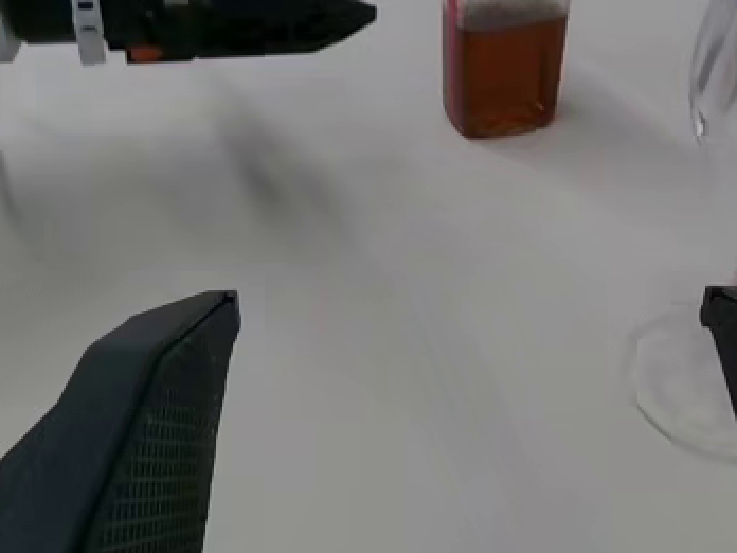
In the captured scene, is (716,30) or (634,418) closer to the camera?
(716,30)

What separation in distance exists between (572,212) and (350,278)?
0.344 feet

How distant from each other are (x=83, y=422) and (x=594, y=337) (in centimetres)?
26.7

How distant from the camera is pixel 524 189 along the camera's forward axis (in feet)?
1.258

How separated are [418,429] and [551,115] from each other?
20.0cm

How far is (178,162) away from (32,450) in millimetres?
360

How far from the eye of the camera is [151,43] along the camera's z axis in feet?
1.092

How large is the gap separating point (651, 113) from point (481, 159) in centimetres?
9.8

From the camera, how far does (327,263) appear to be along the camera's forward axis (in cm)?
35.4

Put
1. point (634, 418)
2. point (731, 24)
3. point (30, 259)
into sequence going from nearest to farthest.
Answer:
point (731, 24), point (634, 418), point (30, 259)

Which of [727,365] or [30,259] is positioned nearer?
[727,365]

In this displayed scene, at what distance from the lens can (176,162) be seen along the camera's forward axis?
1.360 feet

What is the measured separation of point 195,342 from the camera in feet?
0.283

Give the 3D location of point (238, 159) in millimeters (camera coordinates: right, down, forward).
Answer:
(-64, -58, 412)

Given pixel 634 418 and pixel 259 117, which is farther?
pixel 259 117

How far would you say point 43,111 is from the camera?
18.08 inches

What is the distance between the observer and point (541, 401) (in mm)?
292

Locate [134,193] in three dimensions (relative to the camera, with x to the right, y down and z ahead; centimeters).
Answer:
(-11.1, -4.0, 39.9)

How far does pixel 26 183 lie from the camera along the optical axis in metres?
0.411

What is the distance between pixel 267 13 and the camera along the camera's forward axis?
12.88 inches

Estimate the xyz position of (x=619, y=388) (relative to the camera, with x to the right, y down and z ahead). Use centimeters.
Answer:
(8.9, 3.9, 29.5)

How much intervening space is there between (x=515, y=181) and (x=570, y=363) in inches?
4.48

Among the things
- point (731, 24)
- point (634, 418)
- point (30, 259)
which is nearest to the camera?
point (731, 24)
